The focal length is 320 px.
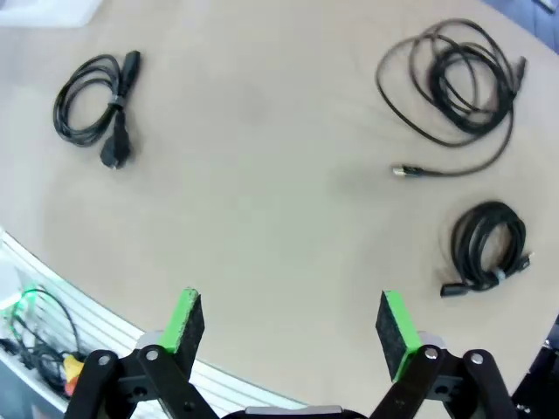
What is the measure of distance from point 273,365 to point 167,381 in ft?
1.032

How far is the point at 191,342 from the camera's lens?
11.2cm

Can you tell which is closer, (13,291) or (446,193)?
(446,193)

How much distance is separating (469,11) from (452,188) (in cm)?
24.9

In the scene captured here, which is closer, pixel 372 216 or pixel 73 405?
pixel 73 405

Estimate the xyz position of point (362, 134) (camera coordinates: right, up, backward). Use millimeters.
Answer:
(91, 90, -333)

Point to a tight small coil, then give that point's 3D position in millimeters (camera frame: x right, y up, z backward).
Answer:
[487,244], at (252, -34, -326)

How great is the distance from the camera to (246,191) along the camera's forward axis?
0.351 m

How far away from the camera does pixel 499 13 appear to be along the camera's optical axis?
0.975 ft

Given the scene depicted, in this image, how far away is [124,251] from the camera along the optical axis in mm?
372

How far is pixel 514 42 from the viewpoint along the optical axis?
11.76 inches

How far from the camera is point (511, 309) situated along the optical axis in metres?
0.326

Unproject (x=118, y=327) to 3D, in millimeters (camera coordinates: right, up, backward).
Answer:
(-319, -218, -540)

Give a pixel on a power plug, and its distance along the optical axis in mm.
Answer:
[116, 150], 328 mm

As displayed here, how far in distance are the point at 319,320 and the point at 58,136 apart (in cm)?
44.1

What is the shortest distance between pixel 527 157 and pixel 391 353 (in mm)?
364

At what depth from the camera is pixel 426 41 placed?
316 mm

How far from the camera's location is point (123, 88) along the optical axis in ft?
1.120

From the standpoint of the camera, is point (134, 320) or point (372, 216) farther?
point (134, 320)
